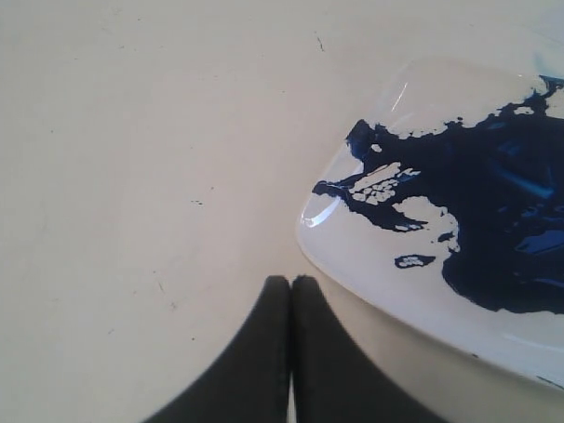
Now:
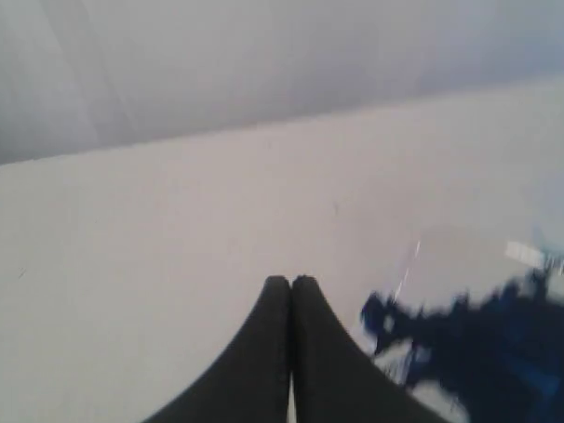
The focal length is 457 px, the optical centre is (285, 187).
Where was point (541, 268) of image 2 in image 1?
[541, 92]
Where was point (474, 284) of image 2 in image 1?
[467, 114]
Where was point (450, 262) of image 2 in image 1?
[444, 90]
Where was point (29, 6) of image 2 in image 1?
out of view
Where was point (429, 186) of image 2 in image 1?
[425, 13]
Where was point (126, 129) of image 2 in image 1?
out of view
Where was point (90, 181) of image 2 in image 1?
[42, 20]
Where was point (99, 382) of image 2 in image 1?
[73, 218]
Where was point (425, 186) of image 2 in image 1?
[421, 13]
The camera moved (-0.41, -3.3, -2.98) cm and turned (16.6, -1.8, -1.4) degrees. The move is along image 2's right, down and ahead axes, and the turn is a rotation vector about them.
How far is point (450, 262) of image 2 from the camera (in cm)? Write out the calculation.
Match in image 1: (444, 90)
Lens distortion: small
With the camera's turn undone = (444, 90) rotated by (-16.6, 1.8, 1.4) degrees = (458, 228)
Parallax in y = 228 - 262 = -34 px
Pixels from centre = 228 - 187 = 41 px
Depth = (focal length · move down - pixels from centre · move ahead) / parallax = (457 · (-3.3) - 41 · (-2.98)) / (-34) = (-1508.1 - (-122.18)) / (-34) = -1385.92 / (-34) = 40.8 cm
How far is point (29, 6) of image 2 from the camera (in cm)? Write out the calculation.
Match in image 1: out of view, so can't triangulate
Estimated depth ≈ 64.6 cm
